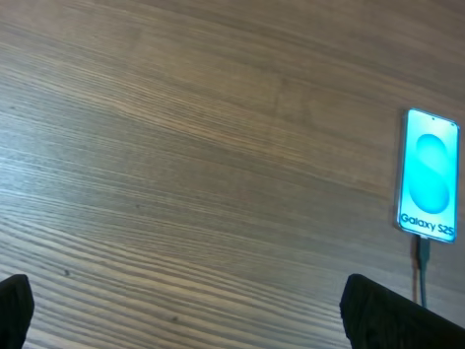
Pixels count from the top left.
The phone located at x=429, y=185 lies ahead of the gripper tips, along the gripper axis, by 0.24 m.
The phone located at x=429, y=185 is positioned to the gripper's right.
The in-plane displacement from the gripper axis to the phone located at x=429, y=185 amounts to 0.27 m to the right and 0.09 m down.
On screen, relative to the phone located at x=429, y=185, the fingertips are lower.
